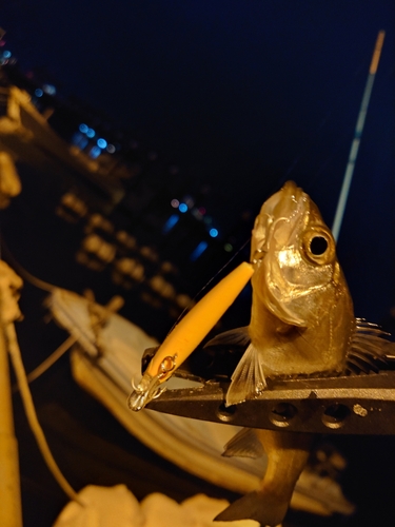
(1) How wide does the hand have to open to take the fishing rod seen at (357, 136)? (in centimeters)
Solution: 1.0 centimeters
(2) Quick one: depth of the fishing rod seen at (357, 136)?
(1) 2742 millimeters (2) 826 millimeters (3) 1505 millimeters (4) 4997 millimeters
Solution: (2) 826 millimeters
